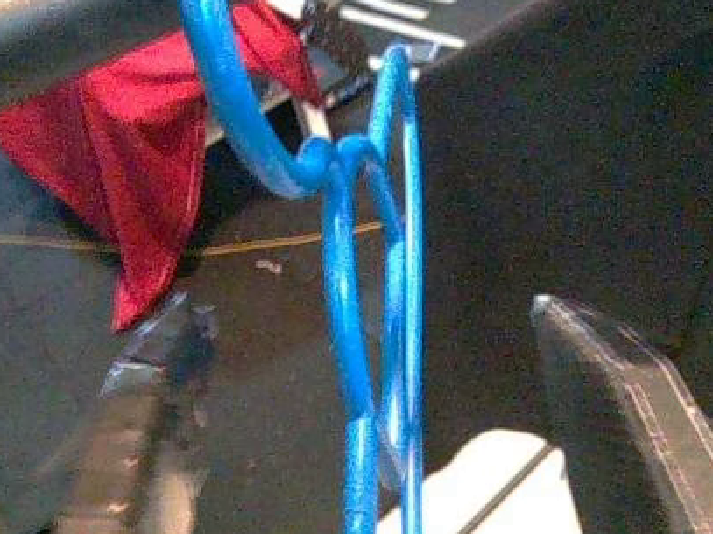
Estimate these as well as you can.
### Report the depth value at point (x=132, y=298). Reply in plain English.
122.7 centimetres or so.

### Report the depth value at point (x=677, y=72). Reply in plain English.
30.6 centimetres or so.

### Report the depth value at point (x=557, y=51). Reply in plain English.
31.2 centimetres or so.

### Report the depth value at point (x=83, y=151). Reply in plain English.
120.7 centimetres or so.

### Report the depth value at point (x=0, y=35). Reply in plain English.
10.2 centimetres or so.

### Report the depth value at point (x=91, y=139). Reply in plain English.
113.1 centimetres or so.

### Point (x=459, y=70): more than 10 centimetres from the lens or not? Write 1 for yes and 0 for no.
1

